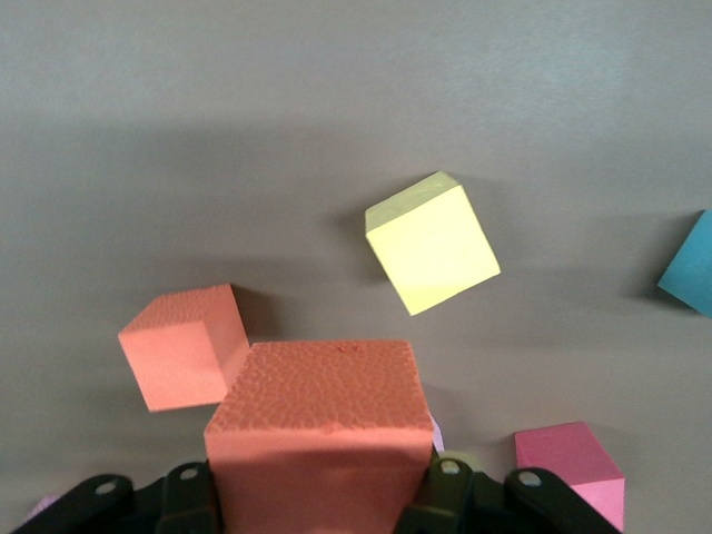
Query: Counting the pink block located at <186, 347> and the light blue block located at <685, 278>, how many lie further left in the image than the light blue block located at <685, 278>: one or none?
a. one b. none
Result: a
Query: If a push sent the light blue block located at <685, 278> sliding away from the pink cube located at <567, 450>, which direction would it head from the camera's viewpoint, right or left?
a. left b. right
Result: b
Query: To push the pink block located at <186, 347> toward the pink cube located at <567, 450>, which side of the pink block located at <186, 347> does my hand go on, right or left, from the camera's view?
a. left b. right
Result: a
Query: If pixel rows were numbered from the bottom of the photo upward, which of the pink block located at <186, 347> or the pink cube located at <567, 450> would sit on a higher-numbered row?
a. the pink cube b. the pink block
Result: b
